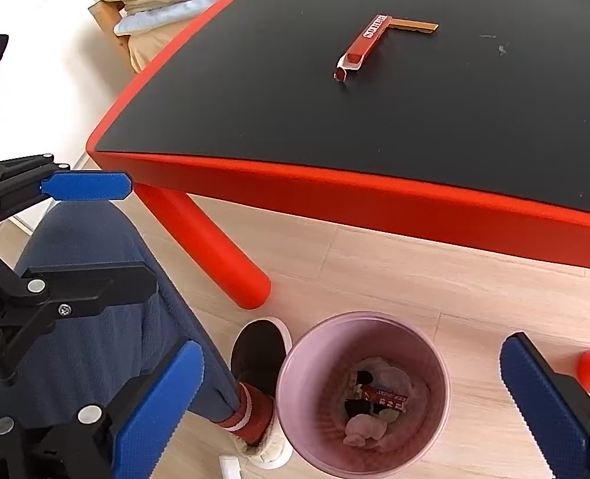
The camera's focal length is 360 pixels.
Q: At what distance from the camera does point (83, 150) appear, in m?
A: 1.332 meters from the camera.
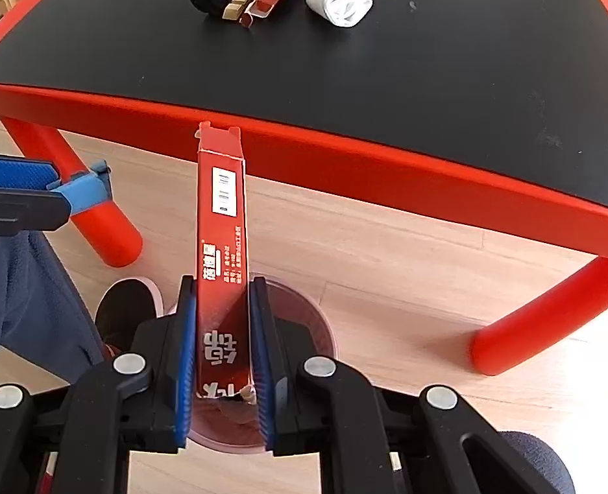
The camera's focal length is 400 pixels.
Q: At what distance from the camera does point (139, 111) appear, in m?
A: 0.228 meters from the camera.
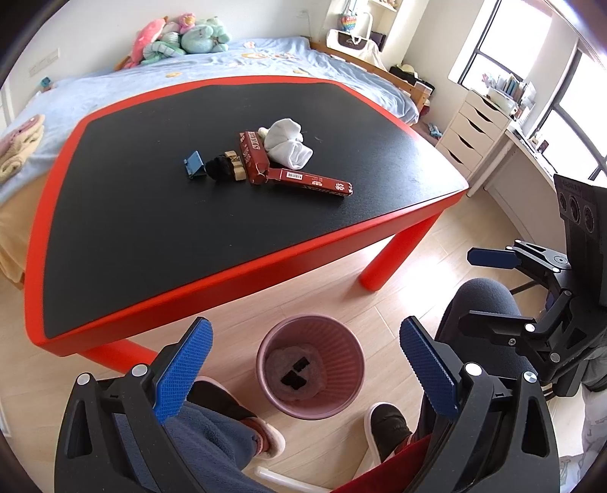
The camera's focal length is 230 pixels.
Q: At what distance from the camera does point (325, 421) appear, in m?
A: 0.506 meters from the camera.
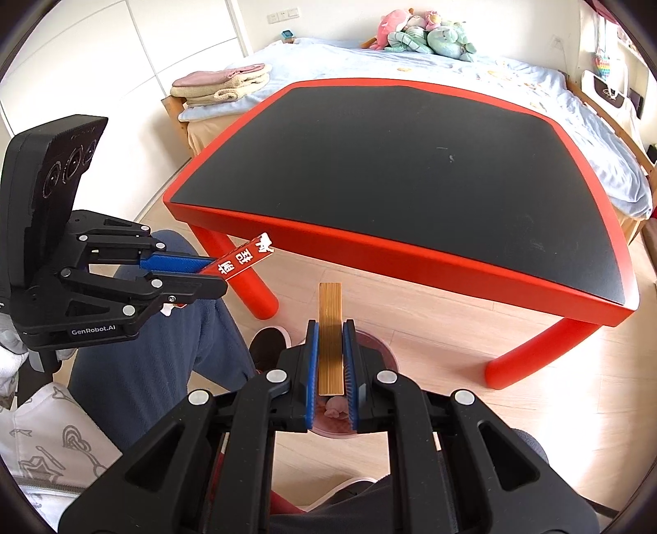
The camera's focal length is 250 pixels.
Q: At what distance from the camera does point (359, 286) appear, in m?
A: 0.727 meters from the camera.
